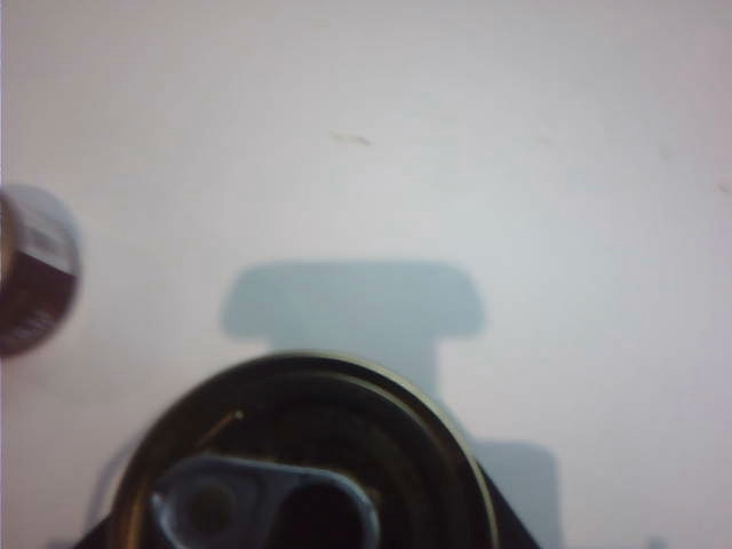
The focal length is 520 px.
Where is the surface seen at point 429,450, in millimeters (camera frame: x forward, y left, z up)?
(73, -8, -25)

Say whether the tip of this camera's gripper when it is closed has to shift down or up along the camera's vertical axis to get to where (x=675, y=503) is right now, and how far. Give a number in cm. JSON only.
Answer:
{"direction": "down", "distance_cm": 3.2}

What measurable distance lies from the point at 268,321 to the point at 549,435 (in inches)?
3.84

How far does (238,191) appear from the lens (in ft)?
0.619

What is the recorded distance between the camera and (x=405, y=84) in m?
0.198

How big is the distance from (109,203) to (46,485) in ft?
0.315

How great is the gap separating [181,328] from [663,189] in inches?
6.85

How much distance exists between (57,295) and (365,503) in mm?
140

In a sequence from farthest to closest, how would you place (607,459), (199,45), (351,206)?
1. (199,45)
2. (351,206)
3. (607,459)

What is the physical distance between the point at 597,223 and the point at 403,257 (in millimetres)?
68

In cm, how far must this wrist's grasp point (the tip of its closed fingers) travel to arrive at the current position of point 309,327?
8.2

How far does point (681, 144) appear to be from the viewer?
188mm

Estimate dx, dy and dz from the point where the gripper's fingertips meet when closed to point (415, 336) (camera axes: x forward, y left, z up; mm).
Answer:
(77, -23, 16)

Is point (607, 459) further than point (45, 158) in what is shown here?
No

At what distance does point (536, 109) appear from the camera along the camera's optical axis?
7.63 inches

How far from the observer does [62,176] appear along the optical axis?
19.3cm

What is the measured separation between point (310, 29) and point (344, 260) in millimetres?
97

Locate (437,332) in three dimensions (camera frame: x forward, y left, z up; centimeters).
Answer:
(17.3, -2.2, -2.0)

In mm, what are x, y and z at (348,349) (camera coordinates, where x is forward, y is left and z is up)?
(172, 8, -25)

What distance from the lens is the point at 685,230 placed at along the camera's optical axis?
179mm

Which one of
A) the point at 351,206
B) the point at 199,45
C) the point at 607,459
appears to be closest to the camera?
the point at 607,459

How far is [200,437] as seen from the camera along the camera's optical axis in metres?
0.071

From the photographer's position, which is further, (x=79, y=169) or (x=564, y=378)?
(x=79, y=169)

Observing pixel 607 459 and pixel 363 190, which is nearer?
pixel 607 459

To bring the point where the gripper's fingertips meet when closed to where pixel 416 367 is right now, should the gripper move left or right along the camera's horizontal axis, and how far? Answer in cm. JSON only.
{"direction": "right", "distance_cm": 2.3}

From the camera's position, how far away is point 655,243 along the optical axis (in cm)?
17.9

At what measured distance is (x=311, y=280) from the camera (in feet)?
0.587
